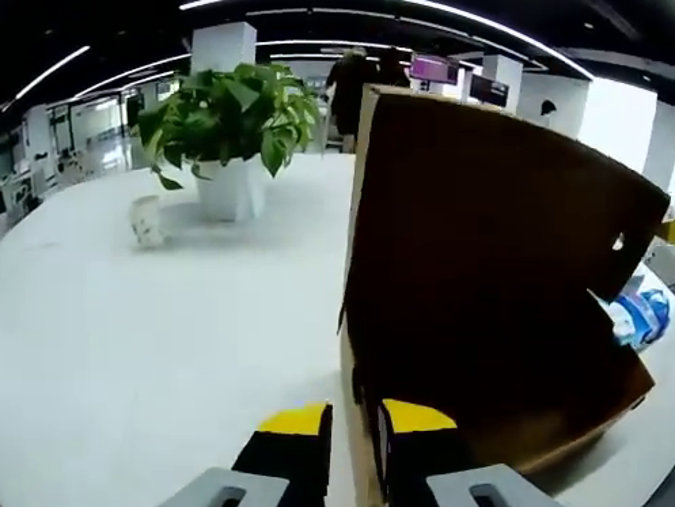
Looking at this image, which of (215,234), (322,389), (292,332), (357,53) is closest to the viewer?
(322,389)

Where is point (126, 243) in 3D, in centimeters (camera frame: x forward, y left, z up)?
(46.9, 42.8, 2.9)

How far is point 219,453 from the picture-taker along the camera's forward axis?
7.34 inches

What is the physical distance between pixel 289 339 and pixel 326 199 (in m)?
0.405

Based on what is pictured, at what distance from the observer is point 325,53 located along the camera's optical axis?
532.9cm

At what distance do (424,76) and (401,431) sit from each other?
3.584 metres

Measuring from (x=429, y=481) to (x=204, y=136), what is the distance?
479 mm

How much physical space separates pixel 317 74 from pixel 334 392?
6773 mm

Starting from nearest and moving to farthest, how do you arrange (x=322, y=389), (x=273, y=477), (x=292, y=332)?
(x=273, y=477) < (x=322, y=389) < (x=292, y=332)

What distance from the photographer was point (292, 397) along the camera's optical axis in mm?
243

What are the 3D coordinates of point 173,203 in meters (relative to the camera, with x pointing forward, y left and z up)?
(0.637, 0.416, 0.133)

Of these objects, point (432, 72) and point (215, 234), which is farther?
point (432, 72)

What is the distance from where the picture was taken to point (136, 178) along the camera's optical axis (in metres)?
0.881

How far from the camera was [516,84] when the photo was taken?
4.904 metres

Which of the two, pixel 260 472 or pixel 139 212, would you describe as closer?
pixel 260 472

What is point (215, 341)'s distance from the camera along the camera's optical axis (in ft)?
0.961

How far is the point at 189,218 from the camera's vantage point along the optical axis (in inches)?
22.05

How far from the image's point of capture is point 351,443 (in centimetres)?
19.5

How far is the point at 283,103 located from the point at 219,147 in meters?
0.152

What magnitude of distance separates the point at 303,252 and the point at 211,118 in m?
0.263

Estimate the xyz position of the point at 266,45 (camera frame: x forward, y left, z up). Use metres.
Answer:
(5.030, 1.641, 4.635)

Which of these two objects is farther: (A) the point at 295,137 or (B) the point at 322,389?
(A) the point at 295,137

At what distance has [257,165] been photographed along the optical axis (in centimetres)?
50.4
